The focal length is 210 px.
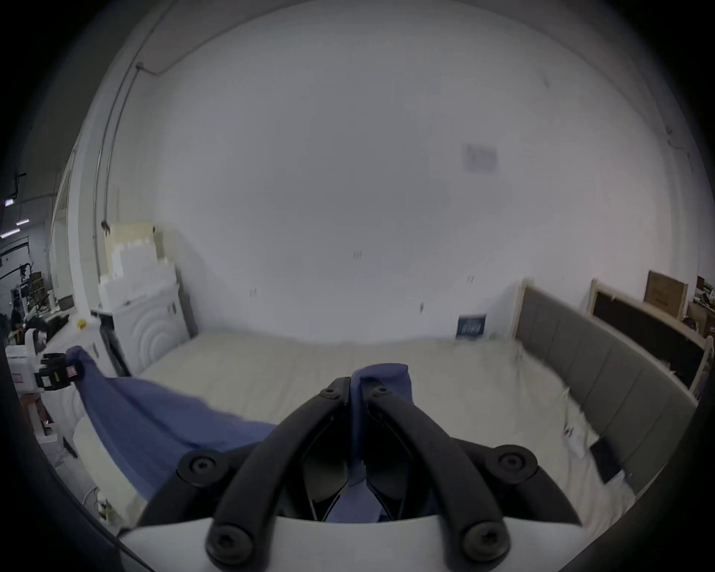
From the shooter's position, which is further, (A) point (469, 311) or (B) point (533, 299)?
(A) point (469, 311)

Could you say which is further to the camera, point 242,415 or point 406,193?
point 406,193

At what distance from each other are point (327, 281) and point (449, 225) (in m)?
0.72

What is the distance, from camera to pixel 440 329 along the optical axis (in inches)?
44.64

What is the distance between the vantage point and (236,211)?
108.9 cm

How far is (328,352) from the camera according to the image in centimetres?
113.8

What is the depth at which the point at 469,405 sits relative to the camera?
2.152ft

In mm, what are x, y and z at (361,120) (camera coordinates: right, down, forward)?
(17, -897, 916)

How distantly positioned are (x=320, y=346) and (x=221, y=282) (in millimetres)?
770

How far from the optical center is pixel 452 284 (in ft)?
3.53

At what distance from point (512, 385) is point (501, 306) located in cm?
52.2

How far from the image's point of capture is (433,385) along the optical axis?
2.666 feet

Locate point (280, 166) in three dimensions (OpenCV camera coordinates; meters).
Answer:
(-0.429, -0.666, 1.008)

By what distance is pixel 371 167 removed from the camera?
0.98m

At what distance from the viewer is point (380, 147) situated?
95.1cm

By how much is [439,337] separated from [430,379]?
13.74 inches

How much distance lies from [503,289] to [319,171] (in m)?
1.22

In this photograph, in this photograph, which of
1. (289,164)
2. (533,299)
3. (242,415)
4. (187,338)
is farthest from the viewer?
(187,338)

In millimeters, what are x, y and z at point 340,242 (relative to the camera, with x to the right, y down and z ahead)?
(-88, -229, 1085)

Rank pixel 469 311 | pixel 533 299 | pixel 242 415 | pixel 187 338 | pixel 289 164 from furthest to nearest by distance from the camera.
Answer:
pixel 187 338
pixel 469 311
pixel 289 164
pixel 533 299
pixel 242 415

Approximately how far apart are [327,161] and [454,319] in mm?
1112

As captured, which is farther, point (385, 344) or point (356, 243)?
point (385, 344)

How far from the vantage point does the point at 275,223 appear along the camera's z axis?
108.9cm
